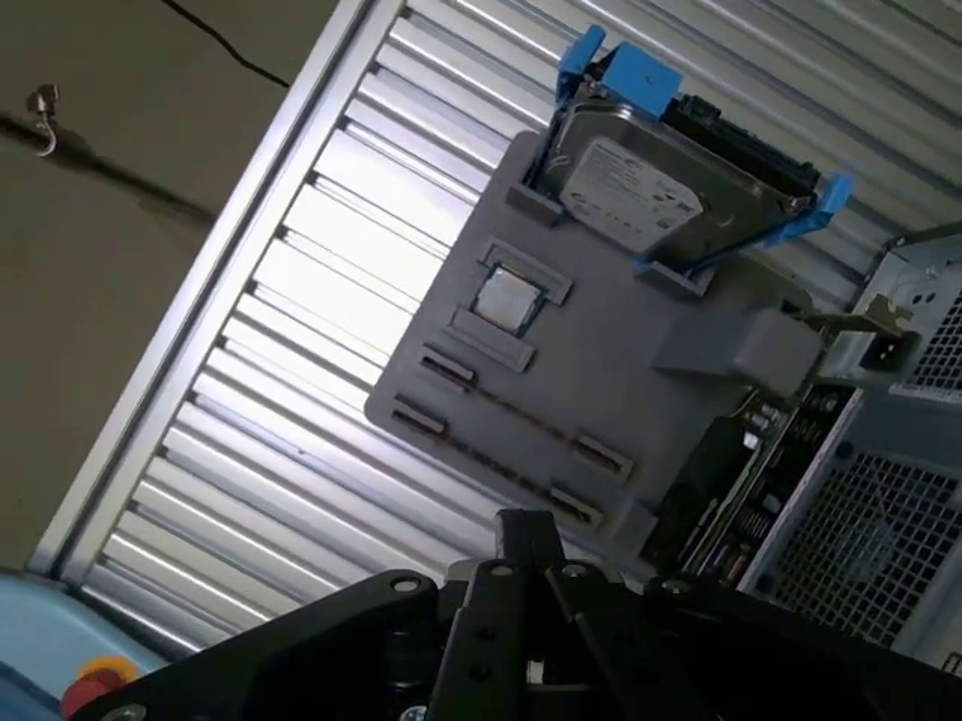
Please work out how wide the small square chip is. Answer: 3.4 centimeters.
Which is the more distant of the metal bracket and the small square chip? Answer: The small square chip.
